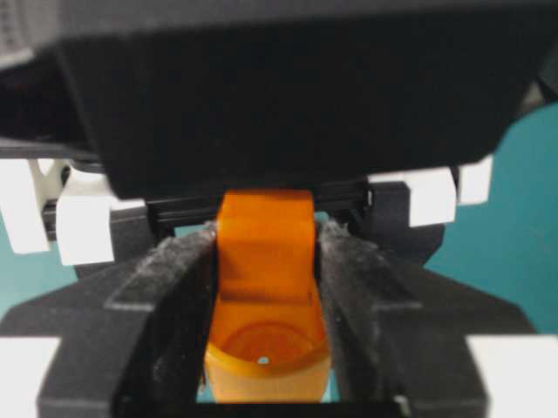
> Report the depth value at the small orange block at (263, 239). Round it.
14 cm.
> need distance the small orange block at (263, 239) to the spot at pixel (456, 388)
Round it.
7 cm.
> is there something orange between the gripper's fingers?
yes, there's an orange object between the fingers.
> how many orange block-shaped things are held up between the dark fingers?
there's one.
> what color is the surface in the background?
teal blue
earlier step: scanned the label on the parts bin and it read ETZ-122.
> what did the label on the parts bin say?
the parts bin label said ETZ-122.
